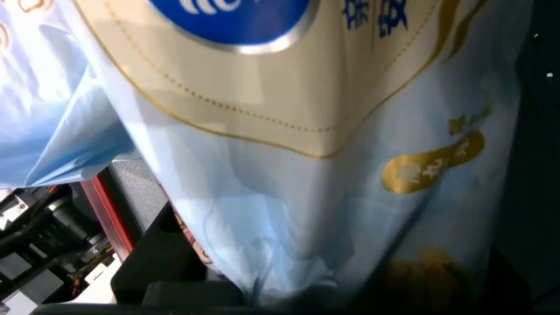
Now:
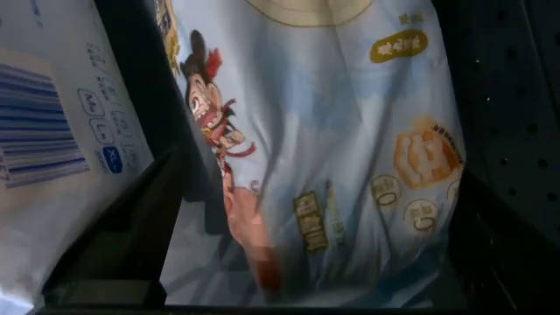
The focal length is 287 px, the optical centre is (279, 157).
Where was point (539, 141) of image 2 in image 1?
out of view
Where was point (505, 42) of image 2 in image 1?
out of view
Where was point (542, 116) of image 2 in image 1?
out of view
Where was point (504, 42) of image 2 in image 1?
out of view
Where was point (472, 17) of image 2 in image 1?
out of view
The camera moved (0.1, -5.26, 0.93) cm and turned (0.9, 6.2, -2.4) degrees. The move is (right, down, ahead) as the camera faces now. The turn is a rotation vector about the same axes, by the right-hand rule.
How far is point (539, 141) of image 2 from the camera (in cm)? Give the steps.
Same point in image 1: out of view, so can't triangulate
Depth: about 18.1 cm
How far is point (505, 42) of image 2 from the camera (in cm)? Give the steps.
Same point in image 1: out of view, so can't triangulate
Depth: about 17.5 cm
